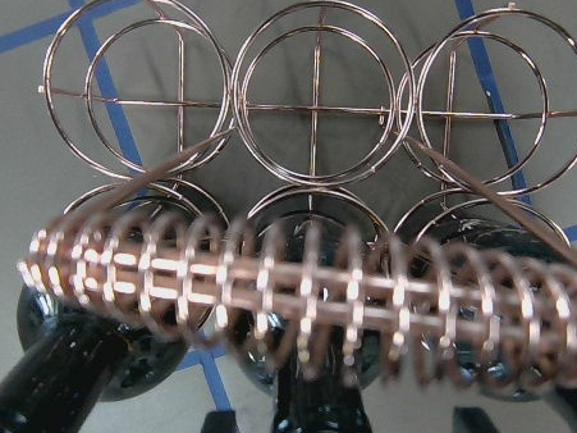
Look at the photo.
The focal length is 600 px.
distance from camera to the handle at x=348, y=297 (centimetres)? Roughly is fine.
7 cm
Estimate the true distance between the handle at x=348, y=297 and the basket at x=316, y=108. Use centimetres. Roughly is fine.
32 cm
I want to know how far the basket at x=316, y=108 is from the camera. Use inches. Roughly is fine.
15 in
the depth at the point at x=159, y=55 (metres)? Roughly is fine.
0.39 m
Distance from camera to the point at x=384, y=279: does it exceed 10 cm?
no
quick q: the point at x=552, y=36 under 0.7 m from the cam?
yes
